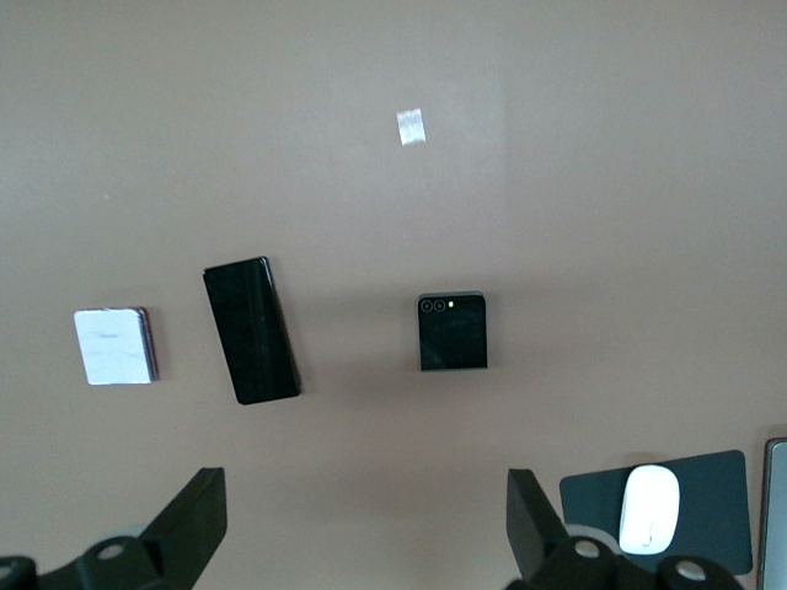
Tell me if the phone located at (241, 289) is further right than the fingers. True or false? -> false
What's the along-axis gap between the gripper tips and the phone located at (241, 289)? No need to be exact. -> approx. 14in
